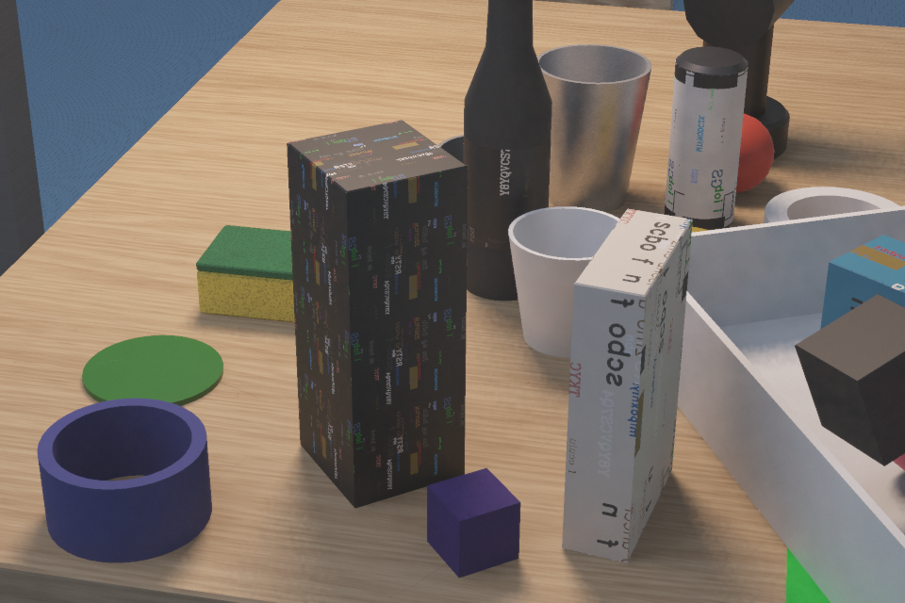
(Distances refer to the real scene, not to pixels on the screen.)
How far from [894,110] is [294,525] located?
2.631ft

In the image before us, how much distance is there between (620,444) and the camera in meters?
0.854

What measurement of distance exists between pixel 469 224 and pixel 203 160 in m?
0.325

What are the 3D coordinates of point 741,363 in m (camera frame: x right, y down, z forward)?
(0.164, 0.035, 0.929)

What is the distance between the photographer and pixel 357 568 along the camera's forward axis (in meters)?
0.883

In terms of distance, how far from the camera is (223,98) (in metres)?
1.498

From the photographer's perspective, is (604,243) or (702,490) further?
(702,490)

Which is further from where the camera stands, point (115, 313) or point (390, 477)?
point (115, 313)

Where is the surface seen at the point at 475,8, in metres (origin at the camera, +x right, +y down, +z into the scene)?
(0.024, -0.309, 1.732)

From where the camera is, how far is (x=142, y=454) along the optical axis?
95.3 centimetres

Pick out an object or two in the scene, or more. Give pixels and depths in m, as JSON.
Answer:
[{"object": "cube", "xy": [473, 522], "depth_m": 0.864}]

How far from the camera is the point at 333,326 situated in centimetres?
89.7

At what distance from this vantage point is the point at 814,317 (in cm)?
112.8

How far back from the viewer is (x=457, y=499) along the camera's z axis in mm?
876

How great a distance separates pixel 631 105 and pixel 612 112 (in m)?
0.017

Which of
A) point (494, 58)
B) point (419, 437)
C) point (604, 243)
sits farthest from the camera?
point (494, 58)

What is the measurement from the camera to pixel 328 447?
37.25 inches

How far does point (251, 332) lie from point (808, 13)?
2978 millimetres
